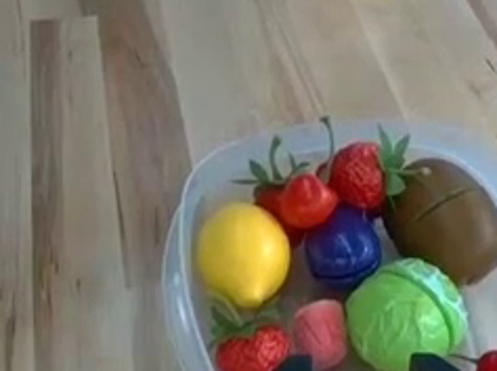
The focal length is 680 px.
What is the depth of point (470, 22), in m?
0.495
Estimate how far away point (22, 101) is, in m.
0.409
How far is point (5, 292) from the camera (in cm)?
32.9
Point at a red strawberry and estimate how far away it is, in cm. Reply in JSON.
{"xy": [254, 344], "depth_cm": 28.5}
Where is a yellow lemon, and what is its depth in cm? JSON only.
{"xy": [240, 242], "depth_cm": 30.2}
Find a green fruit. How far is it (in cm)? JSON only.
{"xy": [407, 307], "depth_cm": 28.8}
